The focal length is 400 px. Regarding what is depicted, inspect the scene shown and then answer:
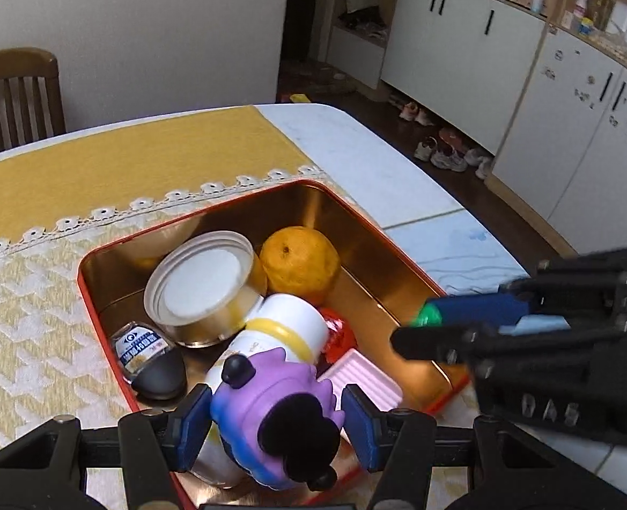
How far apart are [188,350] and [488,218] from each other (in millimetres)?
1858

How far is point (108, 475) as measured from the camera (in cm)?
18.0

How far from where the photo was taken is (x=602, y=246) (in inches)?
59.81

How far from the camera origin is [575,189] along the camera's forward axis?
1.58m

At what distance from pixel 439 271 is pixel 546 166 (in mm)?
1746

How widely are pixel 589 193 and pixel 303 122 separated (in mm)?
1634

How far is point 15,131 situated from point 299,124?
0.84 metres

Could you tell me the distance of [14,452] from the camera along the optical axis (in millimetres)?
63

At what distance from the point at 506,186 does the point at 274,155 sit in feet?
6.07

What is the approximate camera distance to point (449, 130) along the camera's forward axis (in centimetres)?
226.2

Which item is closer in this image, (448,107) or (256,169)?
(256,169)

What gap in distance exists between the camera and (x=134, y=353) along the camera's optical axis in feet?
0.70

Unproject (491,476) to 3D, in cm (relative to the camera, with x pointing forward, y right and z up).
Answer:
(6.5, 3.6, -4.2)

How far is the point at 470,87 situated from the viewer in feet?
6.34

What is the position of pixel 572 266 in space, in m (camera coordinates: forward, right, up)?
(0.169, 0.128, -0.002)

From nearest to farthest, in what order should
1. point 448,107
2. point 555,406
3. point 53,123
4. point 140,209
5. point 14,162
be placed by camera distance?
point 555,406 < point 140,209 < point 14,162 < point 53,123 < point 448,107

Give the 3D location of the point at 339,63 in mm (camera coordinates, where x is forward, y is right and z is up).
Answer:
(2783, 220, 1441)

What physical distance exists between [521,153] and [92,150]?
1.95 m

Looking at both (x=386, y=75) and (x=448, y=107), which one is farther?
(x=386, y=75)

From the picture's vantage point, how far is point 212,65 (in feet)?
3.70

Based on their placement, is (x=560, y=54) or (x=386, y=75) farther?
(x=386, y=75)

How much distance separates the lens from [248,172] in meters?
0.41

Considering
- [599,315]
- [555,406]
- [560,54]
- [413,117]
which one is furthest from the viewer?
[413,117]
